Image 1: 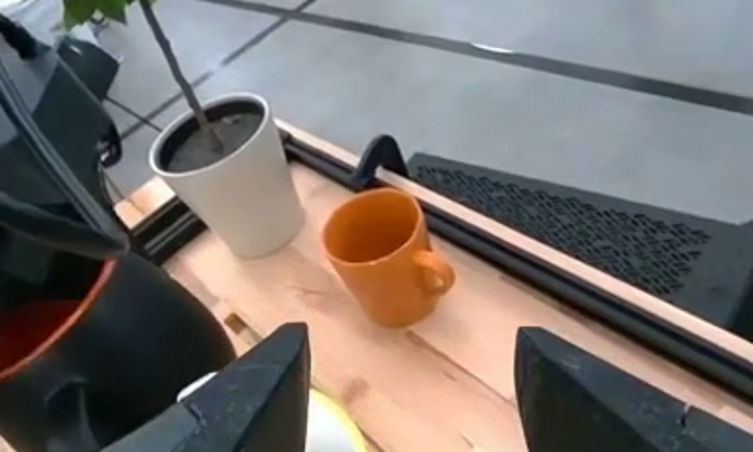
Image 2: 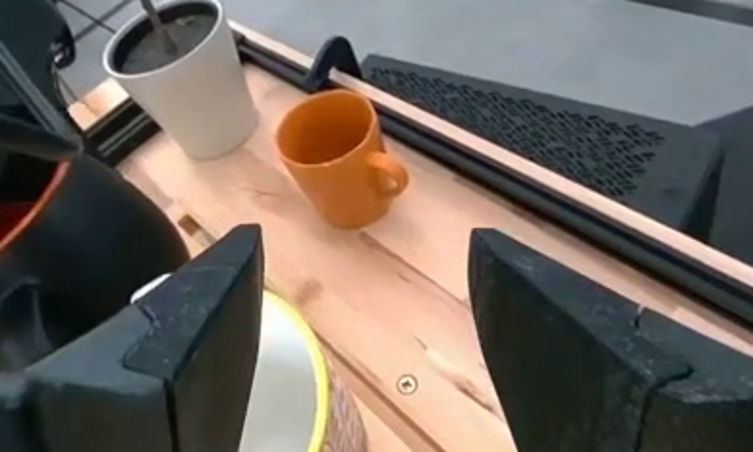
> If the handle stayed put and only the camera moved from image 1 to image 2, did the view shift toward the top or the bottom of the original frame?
The bottom
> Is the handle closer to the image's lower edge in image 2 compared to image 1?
No
